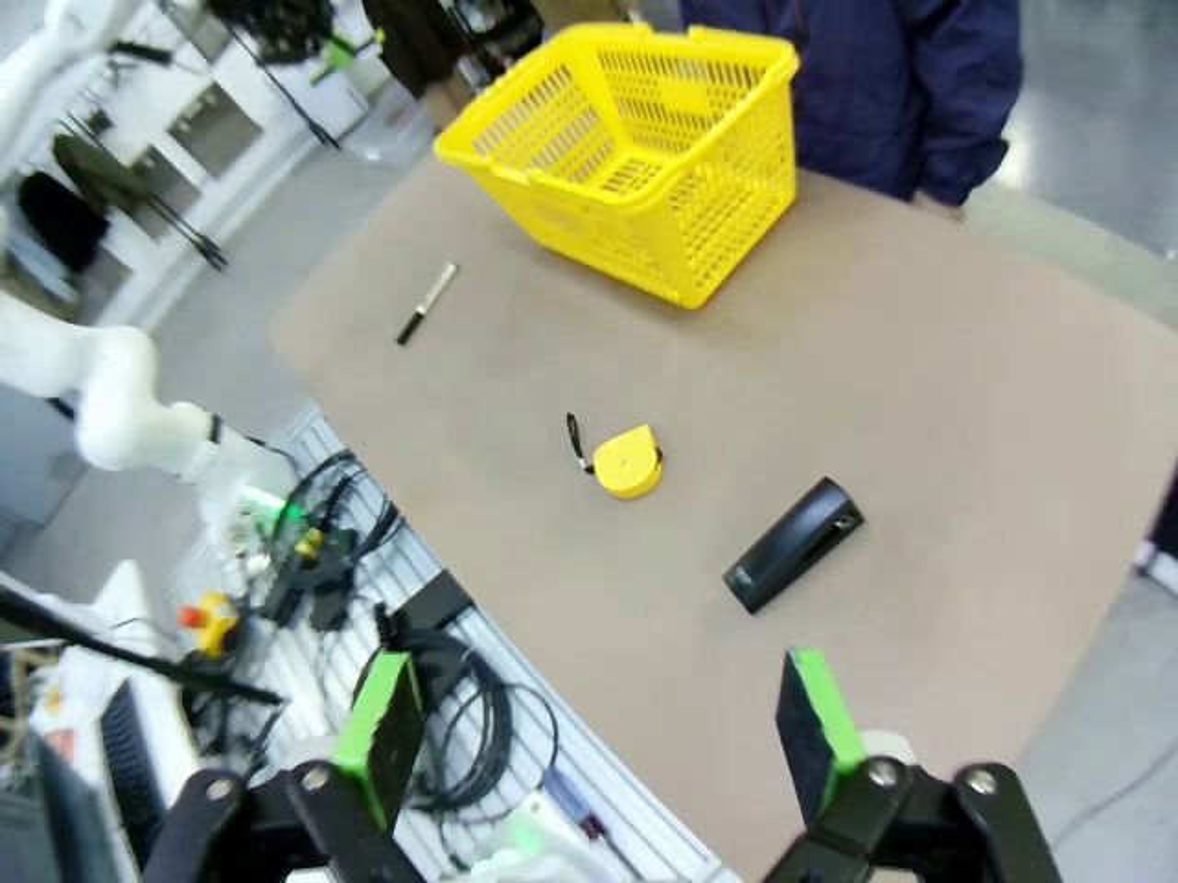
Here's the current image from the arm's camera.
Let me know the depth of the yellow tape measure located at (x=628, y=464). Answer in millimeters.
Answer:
592
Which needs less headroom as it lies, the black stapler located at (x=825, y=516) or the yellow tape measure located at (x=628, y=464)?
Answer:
yellow tape measure
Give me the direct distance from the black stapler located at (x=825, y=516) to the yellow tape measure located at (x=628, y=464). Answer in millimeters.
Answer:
190
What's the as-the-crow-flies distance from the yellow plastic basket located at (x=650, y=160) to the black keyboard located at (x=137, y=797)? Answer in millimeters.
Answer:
1214
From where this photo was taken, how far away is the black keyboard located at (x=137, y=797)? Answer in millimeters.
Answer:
774
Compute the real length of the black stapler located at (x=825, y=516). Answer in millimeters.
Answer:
111
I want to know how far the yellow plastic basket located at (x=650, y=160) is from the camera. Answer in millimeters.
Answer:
815
